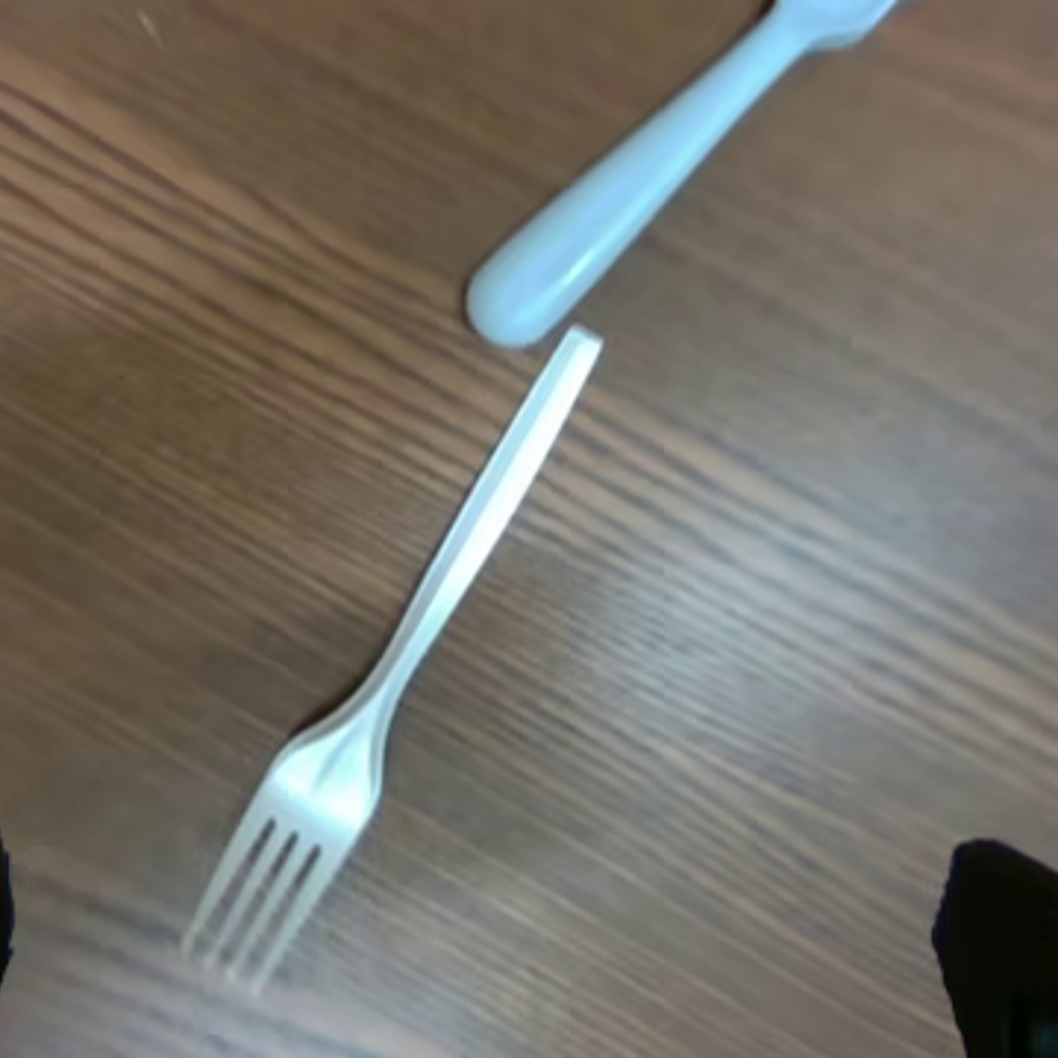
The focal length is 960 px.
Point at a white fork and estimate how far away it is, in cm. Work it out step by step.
Pixel: (315, 797)
Edges: (226, 963), (578, 328)
Size in the image = sqrt((578 - 226)^2 + (963 - 328)^2) = 726 px
Actual size: about 17.4 cm
Depth = focal length * actual size / size in the image = 960 * 17.4 / 726 = 23.0 cm
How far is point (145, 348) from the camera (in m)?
0.228
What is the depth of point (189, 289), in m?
0.228
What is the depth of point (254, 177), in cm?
22.9
